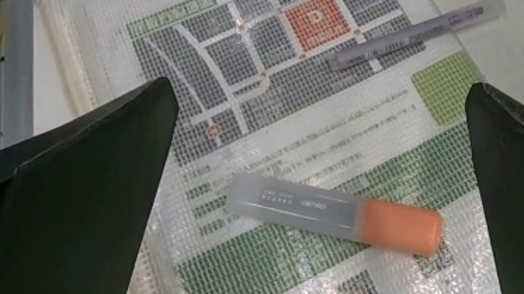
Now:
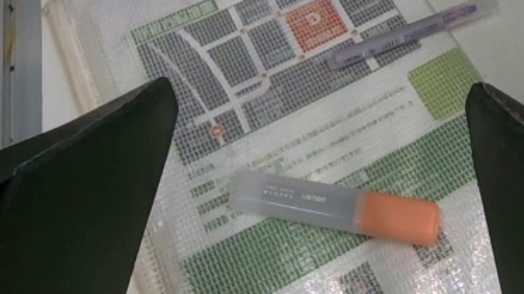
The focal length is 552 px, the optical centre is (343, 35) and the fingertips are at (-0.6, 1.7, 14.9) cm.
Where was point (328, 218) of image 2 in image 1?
[327, 225]
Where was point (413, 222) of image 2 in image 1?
[414, 231]
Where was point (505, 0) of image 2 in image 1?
[512, 3]
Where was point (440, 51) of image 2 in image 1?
[445, 54]
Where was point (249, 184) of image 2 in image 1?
[247, 188]
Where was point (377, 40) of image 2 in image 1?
[380, 40]
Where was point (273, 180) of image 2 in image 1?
[271, 185]
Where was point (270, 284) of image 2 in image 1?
[266, 291]
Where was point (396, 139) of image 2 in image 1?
[398, 145]
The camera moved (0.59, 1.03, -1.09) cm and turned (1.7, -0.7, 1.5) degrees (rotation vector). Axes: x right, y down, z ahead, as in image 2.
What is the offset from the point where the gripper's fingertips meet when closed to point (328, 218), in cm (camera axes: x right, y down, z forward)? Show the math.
Match in image 1: (327, 225)
Lens distortion: small
Without the rotation = (327, 225) rotated by (-1.7, 0.7, -1.5) degrees = (339, 244)
Parallax in y = 244 - 218 = 26 px
Pixels from centre = 244 - 35 = 209 px
Depth = (focal length · move down - pixels from centre · move ahead) / parallax = (552 · 1.03 - 209 · (-1.09)) / 26 = (568.56 - (-227.81)) / 26 = 796.37 / 26 = 30.6 cm
Right of the camera = (x - centre x) · depth / focal length = (328 - 343) · 30.6 / 552 = -0.8 cm
Down from the camera = (y - centre y) · depth / focal length = (218 - 35) · 30.6 / 552 = 10.1 cm
Offset = (right, down, depth) - fingertips = (-0.8, 10.1, 30.6) - (-0.6, 1.7, 14.9) = (-0.2, 8.4, 15.7) cm
Would closing now pinch that exact spot? no
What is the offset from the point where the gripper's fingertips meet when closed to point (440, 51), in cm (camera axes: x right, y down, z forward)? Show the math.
Match in image 1: (445, 54)
Lens distortion: small
Without the rotation = (445, 54) rotated by (-1.7, 0.7, -1.5) degrees = (453, 68)
Parallax in y = 68 - 51 = 17 px
Pixels from centre = 68 - 35 = 33 px
Depth = (focal length · move down - pixels from centre · move ahead) / parallax = (552 · 1.03 - 33 · (-1.09)) / 17 = (568.56 - (-35.97)) / 17 = 604.53 / 17 = 35.6 cm
Right of the camera = (x - centre x) · depth / focal length = (440 - 343) · 35.6 / 552 = 6.3 cm
Down from the camera = (y - centre y) · depth / focal length = (51 - 35) · 35.6 / 552 = 1.0 cm
Offset = (right, down, depth) - fingertips = (6.3, 1.0, 35.6) - (-0.6, 1.7, 14.9) = (6.9, -0.7, 20.7) cm
Would closing now pinch that exact spot? no
